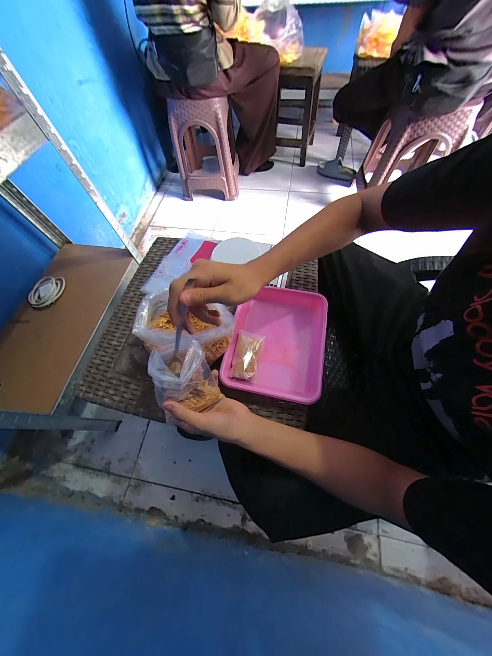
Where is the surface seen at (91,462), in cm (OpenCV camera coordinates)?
(-54.2, 47.0, 75.0)

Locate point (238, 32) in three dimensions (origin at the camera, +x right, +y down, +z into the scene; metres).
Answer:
(-0.040, -1.671, 1.209)

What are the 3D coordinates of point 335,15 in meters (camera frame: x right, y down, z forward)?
(0.458, -1.602, 1.096)

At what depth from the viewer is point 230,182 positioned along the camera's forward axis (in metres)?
1.279

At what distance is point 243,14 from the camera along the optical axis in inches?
45.92

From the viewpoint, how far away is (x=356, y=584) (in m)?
0.523

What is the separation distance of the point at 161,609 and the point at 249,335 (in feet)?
1.620

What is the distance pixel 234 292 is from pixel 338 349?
409mm

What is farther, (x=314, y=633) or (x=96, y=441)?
(x=96, y=441)

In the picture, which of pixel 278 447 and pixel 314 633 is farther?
pixel 314 633

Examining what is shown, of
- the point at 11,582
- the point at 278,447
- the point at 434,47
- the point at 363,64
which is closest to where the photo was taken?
the point at 278,447

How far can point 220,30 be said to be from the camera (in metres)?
0.821

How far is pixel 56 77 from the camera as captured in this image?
0.765 m

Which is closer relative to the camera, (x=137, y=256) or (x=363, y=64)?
(x=137, y=256)

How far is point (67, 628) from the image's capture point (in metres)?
0.302

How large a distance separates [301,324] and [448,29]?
103.1 centimetres

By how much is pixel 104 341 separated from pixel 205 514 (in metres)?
0.618

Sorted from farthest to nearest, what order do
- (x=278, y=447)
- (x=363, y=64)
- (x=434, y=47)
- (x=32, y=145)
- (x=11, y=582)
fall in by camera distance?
(x=363, y=64)
(x=434, y=47)
(x=32, y=145)
(x=11, y=582)
(x=278, y=447)

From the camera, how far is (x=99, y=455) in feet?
2.486

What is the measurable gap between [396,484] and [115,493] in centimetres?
82.8

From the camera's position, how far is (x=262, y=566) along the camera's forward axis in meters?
0.531

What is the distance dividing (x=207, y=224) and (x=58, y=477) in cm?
126.8

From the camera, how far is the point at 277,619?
38.7 centimetres
